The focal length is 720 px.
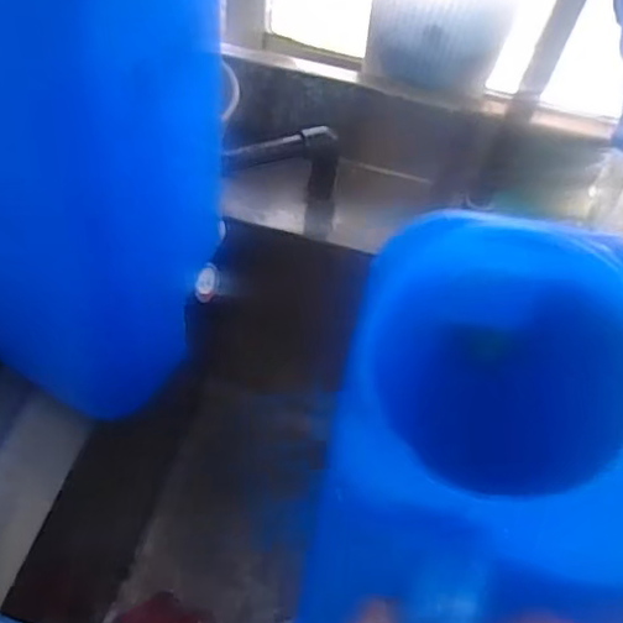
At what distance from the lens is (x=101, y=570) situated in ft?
2.584

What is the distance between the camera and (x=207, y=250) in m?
0.525

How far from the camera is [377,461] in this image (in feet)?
1.132

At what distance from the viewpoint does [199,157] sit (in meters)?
0.433

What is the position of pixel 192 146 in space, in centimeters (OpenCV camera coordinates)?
(-7.2, -9.7, 41.1)

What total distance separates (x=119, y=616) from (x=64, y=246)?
57.1 cm

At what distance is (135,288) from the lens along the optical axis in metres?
0.435

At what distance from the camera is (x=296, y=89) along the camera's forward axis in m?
0.704

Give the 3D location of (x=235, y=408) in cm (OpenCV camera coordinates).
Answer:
(-10.2, 12.1, 90.3)

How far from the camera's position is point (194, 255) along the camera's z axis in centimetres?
50.3

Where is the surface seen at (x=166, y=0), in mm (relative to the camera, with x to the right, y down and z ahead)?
(-71, -148, 329)

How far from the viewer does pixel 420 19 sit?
641 mm

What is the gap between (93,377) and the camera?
0.502 m
